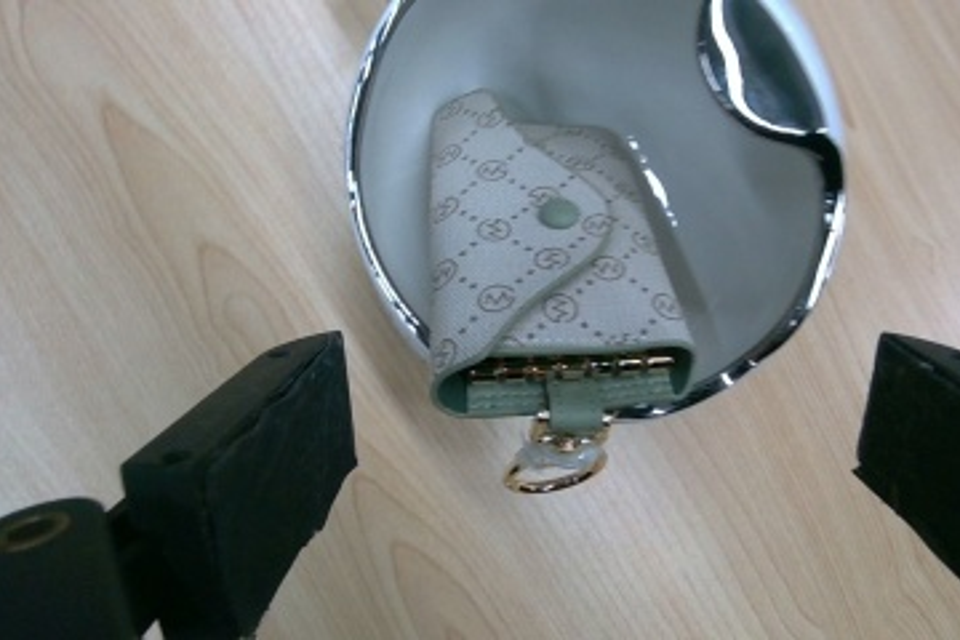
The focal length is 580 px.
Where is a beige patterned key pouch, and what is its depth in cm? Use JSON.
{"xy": [558, 326], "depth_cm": 13.5}
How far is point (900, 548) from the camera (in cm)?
27.5
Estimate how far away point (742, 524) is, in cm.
25.2
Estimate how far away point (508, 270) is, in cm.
13.8
